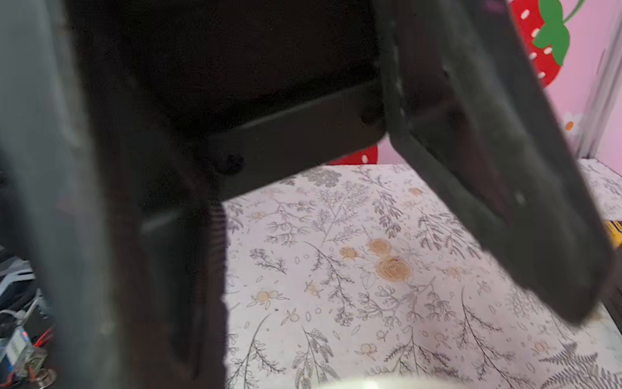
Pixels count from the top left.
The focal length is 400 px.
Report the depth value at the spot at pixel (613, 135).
66.9 cm

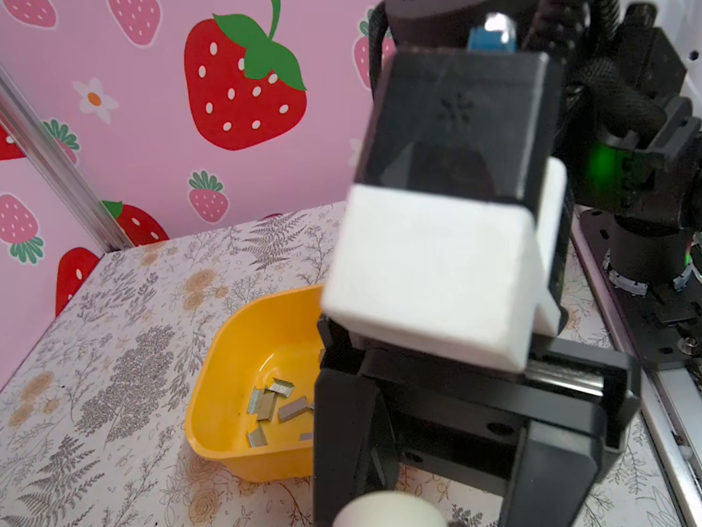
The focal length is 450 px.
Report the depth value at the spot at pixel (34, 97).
72.5 cm

